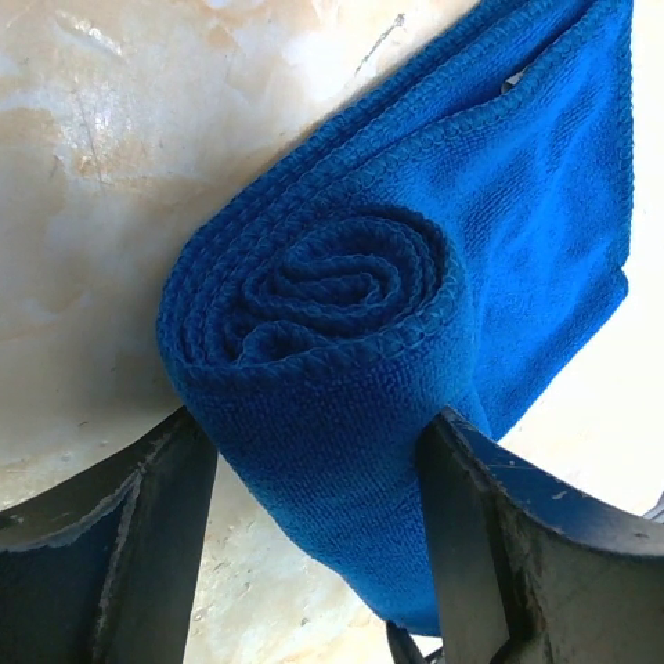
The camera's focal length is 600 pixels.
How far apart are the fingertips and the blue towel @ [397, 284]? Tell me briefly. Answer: The blue towel @ [397, 284] is 4.1 centimeters away.
